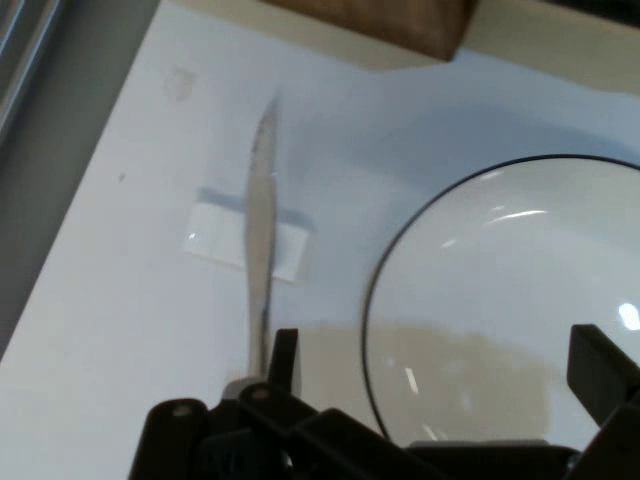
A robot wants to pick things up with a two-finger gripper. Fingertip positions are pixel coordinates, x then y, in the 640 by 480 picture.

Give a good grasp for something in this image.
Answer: [[183, 235], [321, 249]]

